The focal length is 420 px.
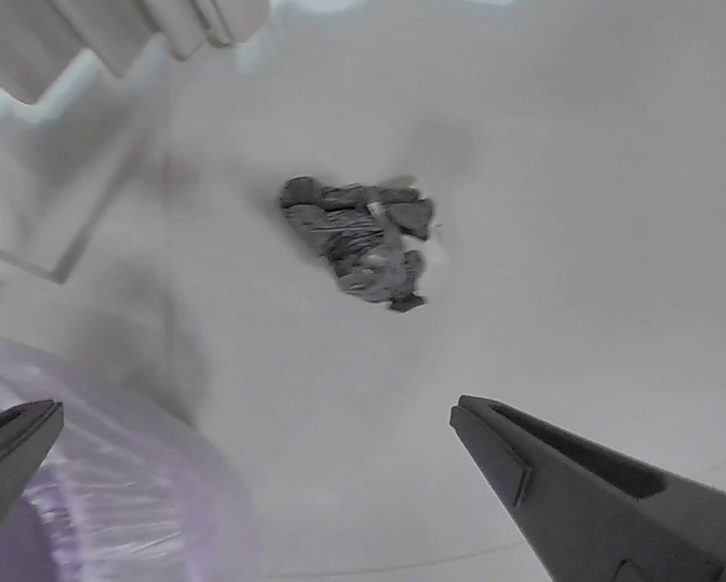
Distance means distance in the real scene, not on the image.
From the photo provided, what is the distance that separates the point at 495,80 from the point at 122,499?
0.55 metres

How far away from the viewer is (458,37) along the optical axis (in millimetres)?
498

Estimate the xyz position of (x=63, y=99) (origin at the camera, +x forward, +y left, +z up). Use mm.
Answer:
(536, 502, 313)

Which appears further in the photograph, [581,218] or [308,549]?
[581,218]

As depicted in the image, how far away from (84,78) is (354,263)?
61.3 centimetres

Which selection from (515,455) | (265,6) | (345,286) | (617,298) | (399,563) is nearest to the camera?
(515,455)

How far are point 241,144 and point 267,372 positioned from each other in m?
0.28

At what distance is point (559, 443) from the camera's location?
0.08 meters

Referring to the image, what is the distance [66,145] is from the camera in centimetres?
51.1

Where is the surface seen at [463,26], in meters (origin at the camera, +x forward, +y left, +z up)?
(0.501, -0.154, 0.344)

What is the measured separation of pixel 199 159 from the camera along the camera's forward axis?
48.6 centimetres

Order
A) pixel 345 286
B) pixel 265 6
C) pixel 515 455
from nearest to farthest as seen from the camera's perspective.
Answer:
pixel 515 455 < pixel 345 286 < pixel 265 6

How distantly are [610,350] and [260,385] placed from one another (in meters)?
0.35

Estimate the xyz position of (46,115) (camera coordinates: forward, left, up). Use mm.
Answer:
(531, 532, 285)

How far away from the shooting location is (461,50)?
19.36 inches

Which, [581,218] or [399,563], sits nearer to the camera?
[399,563]

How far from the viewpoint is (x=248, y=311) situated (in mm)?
439

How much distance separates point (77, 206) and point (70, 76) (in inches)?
11.39

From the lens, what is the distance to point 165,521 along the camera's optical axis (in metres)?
0.18

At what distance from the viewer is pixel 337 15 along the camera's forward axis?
1.719 feet

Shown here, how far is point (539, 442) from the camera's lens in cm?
8.3

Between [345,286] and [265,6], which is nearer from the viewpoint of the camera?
[345,286]

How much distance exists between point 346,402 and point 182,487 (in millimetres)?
240
